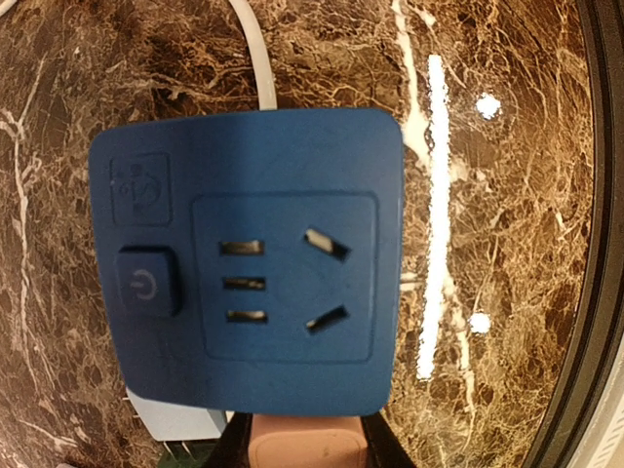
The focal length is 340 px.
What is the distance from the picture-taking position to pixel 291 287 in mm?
56

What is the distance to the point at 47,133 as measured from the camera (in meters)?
0.142

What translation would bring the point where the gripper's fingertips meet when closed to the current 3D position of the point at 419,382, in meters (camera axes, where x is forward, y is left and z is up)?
(0.067, -0.059, -0.025)

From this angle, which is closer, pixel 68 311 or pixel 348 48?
pixel 348 48

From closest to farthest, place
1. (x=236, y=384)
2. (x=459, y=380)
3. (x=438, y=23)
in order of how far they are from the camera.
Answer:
(x=236, y=384), (x=438, y=23), (x=459, y=380)

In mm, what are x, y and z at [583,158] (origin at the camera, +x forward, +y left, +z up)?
(134, -152, 42)

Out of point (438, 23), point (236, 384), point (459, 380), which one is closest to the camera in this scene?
point (236, 384)

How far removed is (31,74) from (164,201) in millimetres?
182

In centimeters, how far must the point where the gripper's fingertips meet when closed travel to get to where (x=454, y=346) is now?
9.9

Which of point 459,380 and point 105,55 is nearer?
point 105,55

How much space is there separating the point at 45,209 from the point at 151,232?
15.2 centimetres

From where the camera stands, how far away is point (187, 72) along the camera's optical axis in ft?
0.446

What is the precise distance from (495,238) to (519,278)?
0.091 feet

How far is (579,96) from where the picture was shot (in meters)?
0.128

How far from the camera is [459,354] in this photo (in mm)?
156

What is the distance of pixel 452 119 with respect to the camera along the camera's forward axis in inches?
5.34

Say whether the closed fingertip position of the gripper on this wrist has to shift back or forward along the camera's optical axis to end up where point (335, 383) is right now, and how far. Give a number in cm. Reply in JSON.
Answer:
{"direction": "back", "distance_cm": 3.3}

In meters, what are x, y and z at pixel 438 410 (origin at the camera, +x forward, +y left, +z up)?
(0.163, -0.077, -0.101)

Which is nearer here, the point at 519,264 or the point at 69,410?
the point at 519,264

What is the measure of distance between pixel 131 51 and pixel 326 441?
179mm

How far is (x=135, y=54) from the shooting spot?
0.441 ft

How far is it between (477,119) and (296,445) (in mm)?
147

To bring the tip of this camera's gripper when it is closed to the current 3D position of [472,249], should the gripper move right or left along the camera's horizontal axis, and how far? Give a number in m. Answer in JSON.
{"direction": "right", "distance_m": 0.078}

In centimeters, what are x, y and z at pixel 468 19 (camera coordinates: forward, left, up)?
(12.5, -8.0, 10.5)

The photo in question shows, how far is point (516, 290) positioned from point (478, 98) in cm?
9.8

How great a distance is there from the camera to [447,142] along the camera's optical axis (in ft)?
0.452

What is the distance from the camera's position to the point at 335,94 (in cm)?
13.6
